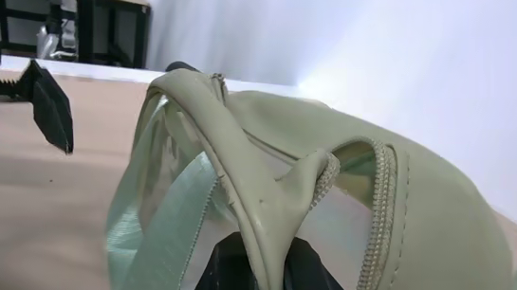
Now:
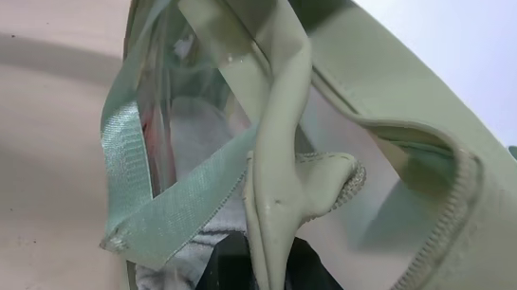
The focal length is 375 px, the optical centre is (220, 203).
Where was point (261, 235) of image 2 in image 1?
moved
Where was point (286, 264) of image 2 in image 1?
on the gripper
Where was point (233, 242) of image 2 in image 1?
on the gripper
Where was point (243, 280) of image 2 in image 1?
on the gripper
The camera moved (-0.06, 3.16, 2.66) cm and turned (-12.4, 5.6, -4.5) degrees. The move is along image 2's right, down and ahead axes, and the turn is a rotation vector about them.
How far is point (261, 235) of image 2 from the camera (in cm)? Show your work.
In image 1: it moved, so can't triangulate
Depth by eye ≈ 7.0 cm
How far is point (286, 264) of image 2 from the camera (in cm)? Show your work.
In image 1: it moves with the camera, so can't triangulate
Depth by eye ≈ 7.0 cm
